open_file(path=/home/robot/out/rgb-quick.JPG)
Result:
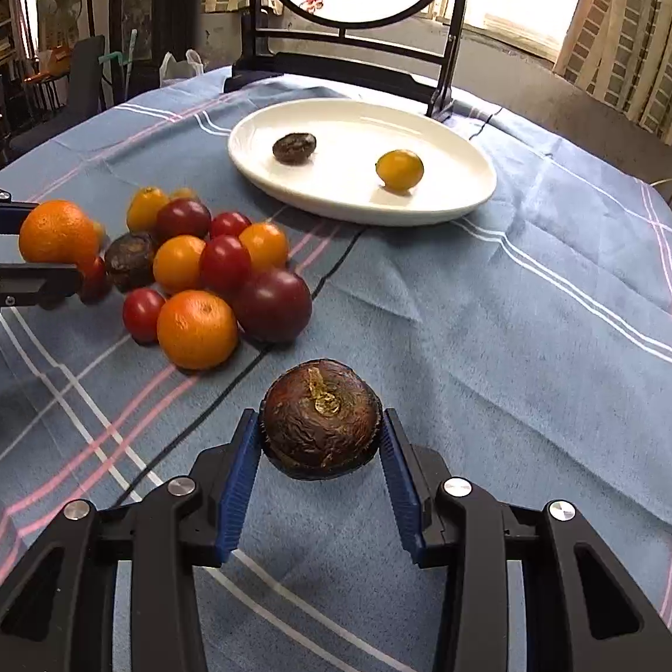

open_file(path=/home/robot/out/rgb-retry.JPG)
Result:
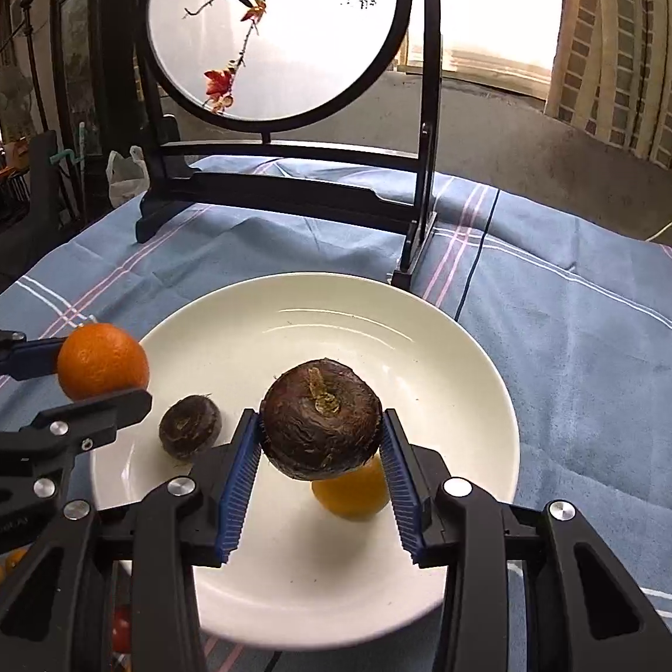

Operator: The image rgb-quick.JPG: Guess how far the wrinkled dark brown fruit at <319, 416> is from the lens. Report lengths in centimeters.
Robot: 10.8
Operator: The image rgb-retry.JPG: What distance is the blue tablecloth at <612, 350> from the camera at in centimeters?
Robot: 25.1
